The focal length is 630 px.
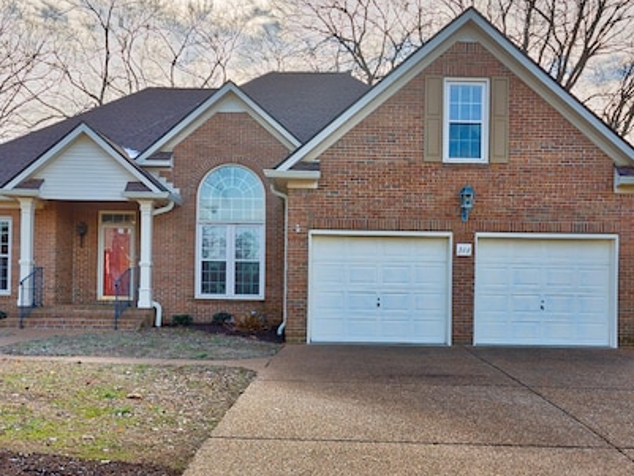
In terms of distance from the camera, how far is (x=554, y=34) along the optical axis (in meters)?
24.5

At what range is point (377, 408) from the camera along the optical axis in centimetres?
660

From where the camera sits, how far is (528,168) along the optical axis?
41.7 feet

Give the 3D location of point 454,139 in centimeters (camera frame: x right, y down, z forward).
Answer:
(270, -193, 1274)

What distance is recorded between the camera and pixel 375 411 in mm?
6445

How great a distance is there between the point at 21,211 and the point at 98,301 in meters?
3.00

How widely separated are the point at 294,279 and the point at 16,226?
328 inches

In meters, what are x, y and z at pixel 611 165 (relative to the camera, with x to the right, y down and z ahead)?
(5.71, -1.40, 12.74)

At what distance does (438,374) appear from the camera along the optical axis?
29.3ft

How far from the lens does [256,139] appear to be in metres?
16.0

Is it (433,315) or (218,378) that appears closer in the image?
(218,378)

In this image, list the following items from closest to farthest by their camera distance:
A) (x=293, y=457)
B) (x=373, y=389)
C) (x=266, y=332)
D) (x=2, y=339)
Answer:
(x=293, y=457) → (x=373, y=389) → (x=2, y=339) → (x=266, y=332)

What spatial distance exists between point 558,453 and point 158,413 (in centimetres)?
371

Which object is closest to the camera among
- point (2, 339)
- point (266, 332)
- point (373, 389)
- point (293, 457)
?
point (293, 457)

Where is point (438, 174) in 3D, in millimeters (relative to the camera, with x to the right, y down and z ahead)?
(2373, -1233, 12595)

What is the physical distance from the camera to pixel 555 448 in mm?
5314

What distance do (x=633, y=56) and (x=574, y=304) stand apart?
46.3 feet

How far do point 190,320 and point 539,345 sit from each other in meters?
8.01

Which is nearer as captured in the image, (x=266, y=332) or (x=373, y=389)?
(x=373, y=389)

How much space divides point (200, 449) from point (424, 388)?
3.68m

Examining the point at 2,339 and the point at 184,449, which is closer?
the point at 184,449

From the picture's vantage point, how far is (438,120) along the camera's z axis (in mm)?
12643

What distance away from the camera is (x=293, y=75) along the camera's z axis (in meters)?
20.9
